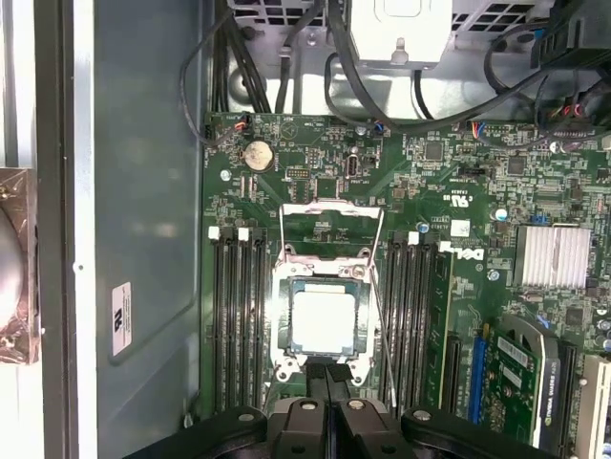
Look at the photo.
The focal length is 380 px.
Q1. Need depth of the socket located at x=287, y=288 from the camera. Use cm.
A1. 27.6 centimeters.

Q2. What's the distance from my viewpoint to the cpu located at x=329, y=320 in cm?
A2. 27.1 centimeters.

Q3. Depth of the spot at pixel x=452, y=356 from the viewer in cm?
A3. 27.1 centimeters.

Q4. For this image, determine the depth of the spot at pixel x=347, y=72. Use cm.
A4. 19.9 centimeters.

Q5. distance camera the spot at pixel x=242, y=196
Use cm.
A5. 27.3 centimeters.

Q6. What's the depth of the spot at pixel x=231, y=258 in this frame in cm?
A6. 27.4 centimeters.

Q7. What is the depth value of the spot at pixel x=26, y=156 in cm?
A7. 29.9 centimeters.

